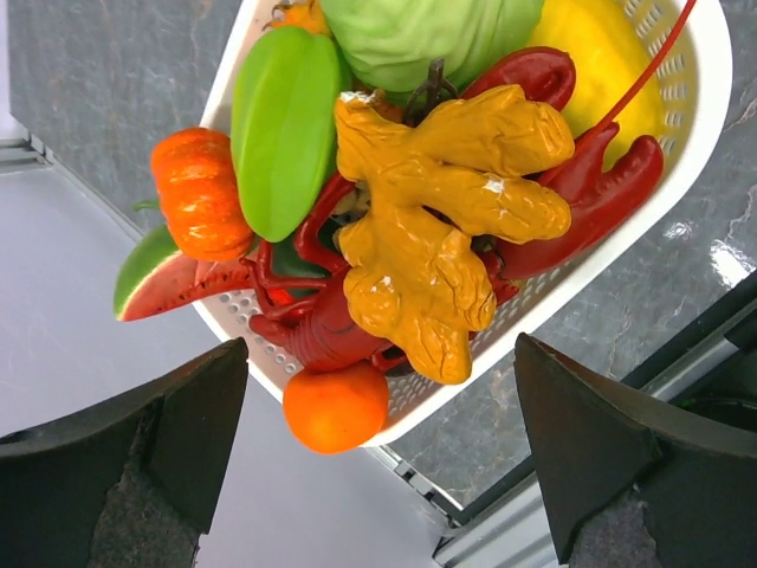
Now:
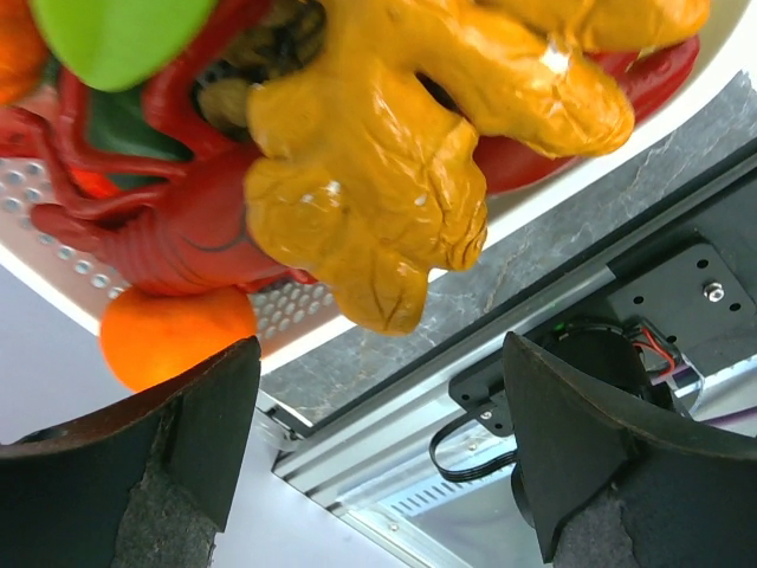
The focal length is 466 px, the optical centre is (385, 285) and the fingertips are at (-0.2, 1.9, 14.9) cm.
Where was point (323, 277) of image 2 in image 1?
[397, 341]
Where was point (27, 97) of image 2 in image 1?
[247, 252]
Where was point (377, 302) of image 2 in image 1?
[430, 356]
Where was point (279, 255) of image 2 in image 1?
[367, 328]
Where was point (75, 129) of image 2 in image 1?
[265, 264]
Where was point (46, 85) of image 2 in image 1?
[256, 243]
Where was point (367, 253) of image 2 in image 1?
[415, 321]
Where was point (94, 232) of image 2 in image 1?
[282, 330]
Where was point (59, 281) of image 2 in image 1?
[267, 369]
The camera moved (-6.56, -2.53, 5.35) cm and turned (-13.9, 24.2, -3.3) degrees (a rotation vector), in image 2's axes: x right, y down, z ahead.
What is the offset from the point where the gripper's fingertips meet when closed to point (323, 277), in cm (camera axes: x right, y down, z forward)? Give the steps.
In image 1: (397, 341)
Lens distortion: small
Without the rotation = (397, 341) rotated by (13.9, -24.2, 3.3) degrees = (189, 220)
Parallax in x = 189 − 323 = -134 px
Pixels from centre = 189 − 385 = -196 px
Depth = (focal length × move right − pixels from centre × move ahead) ÷ parallax = (466 × (-6.56) − (-196) × 5.35) ÷ (-134) = (-3056.96 − (-1048.6)) ÷ (-134) = -2008.36 ÷ (-134) = 15.0 cm
Right of the camera = (x − centre x) × depth ÷ focal length = (323 − 385) × 15.0 ÷ 466 = -2.0 cm
Down from the camera = (y − centre y) × depth ÷ focal length = (277 − 285) × 15.0 ÷ 466 = -0.3 cm
Offset = (right, down, depth) − fingertips = (-2.0, -0.3, 15.0) − (-0.2, 1.9, 14.9) = (-1.8, -2.2, 0.1) cm
If I closed now, would that point be between the fingertips? no
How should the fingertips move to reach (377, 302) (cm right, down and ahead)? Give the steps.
In image 1: (430, 356)
Lens distortion: small
Without the rotation = (430, 356) rotated by (13.9, -24.2, 3.3) degrees = (226, 238)
Parallax in x = 226 − 377 = -151 px
Pixels from centre = 226 − 385 = -159 px
Depth = (focal length × move right − pixels from centre × move ahead) ÷ parallax = (466 × (-6.56) − (-159) × 5.35) ÷ (-151) = (-3056.96 − (-850.65)) ÷ (-151) = -2206.31 ÷ (-151) = 14.6 cm
Right of the camera = (x − centre x) × depth ÷ focal length = (377 − 385) × 14.6 ÷ 466 = -0.3 cm
Down from the camera = (y − centre y) × depth ÷ focal length = (302 − 285) × 14.6 ÷ 466 = 0.5 cm
Offset = (right, down, depth) − fingertips = (-0.3, 0.5, 14.6) − (-0.2, 1.9, 14.9) = (-0.1, -1.4, -0.3) cm
If I closed now, would that point be between the fingertips? maybe
